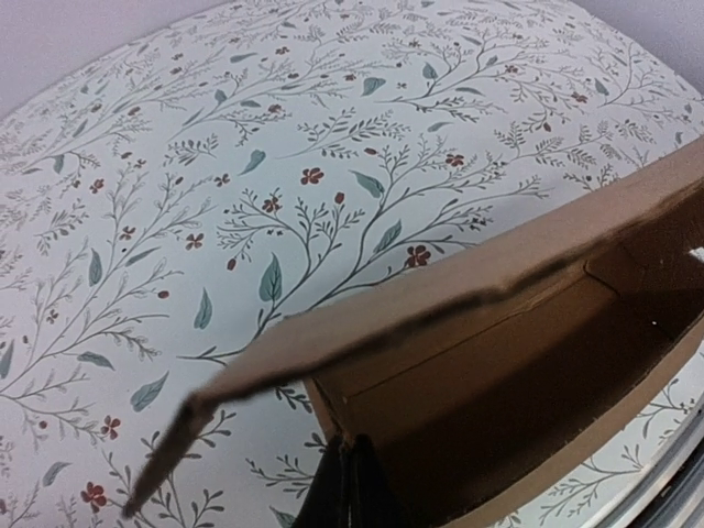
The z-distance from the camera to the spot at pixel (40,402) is 0.182 m.
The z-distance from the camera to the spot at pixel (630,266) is 0.171 m.
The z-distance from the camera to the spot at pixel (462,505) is 0.144 m.
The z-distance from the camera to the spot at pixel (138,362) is 0.197 m.
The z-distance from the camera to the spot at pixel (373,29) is 0.377 m.
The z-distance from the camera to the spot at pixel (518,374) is 0.177 m.
